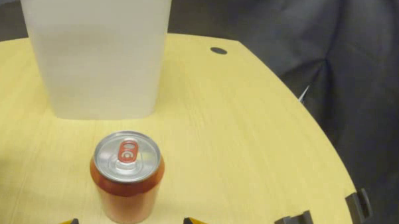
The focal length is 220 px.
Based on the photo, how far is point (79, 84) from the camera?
267 mm

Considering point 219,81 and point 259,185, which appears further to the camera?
point 219,81

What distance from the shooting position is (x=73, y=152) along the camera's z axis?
0.837 feet

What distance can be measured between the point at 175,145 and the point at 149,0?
0.758 feet

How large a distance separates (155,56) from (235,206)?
9.91 inches

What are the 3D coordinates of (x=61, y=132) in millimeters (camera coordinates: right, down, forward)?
(-210, 33, 277)

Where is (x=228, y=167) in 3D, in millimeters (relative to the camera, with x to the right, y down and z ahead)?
(47, 90, 305)

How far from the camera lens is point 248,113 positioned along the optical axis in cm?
42.3

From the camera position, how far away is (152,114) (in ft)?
1.172

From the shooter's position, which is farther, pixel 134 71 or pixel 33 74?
pixel 33 74

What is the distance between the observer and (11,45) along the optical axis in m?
0.484

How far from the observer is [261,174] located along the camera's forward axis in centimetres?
30.8

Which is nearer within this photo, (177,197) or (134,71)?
(177,197)

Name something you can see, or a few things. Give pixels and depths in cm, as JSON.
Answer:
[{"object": "upright can", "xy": [126, 178], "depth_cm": 14.3}, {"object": "bench", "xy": [239, 152], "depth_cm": 33.4}]

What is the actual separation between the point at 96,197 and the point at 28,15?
278 mm

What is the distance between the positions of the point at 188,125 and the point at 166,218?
7.05 inches

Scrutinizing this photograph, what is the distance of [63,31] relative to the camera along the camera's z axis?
204mm

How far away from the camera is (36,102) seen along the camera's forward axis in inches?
12.18
